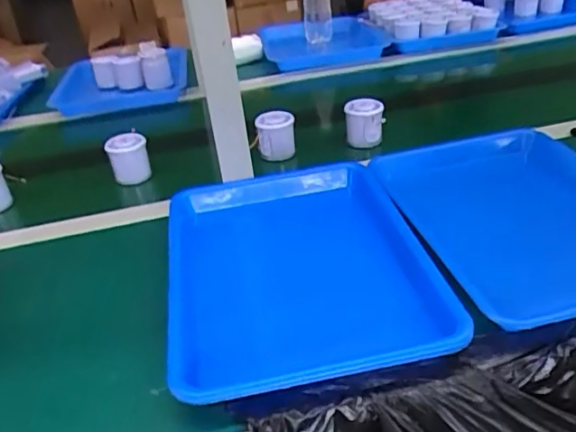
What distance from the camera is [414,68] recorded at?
48.80 inches

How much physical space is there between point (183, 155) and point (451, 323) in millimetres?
665

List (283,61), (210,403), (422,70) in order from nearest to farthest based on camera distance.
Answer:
(210,403) < (422,70) < (283,61)

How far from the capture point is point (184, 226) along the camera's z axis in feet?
2.341

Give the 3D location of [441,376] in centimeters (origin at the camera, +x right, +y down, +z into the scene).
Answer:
(12.3, 12.9, 44.3)

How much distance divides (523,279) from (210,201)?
17.60 inches

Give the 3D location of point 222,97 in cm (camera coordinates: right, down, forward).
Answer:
(-7.8, -14.2, 65.8)

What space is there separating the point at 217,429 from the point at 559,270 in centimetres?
55.3

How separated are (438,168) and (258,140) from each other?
26.8cm

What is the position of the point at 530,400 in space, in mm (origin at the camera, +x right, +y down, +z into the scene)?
(201, 153, 455)

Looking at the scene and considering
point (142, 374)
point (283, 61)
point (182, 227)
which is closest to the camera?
point (142, 374)

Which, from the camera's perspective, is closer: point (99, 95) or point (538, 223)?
point (538, 223)

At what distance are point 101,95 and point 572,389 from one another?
3.840ft

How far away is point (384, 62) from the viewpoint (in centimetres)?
126.4

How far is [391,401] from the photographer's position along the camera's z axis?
1.440 feet

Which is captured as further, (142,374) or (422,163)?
(422,163)

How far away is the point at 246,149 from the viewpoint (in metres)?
0.700

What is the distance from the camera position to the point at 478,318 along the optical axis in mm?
491

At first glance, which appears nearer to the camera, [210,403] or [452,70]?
[210,403]

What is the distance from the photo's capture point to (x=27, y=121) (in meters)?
1.183

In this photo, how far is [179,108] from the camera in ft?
3.976

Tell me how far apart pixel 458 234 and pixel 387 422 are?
0.409 meters

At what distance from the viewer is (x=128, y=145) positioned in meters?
0.823
